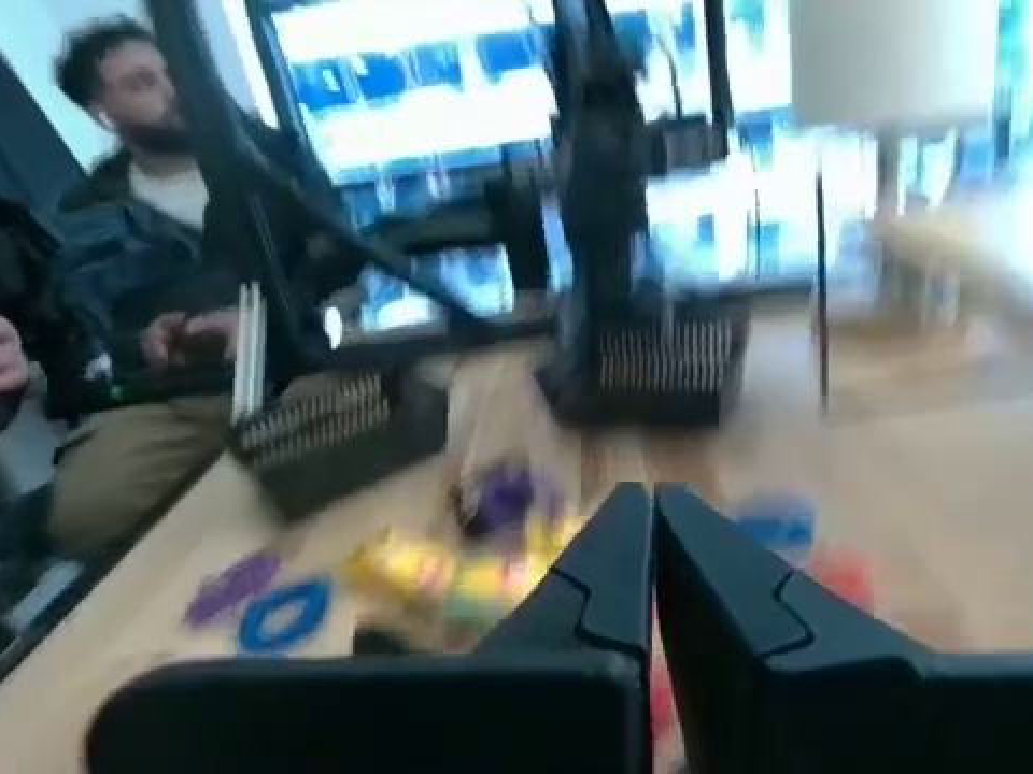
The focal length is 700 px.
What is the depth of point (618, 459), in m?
0.501
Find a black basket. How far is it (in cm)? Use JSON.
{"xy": [302, 461], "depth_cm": 46.6}
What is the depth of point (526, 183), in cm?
121.2
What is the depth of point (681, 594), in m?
0.082
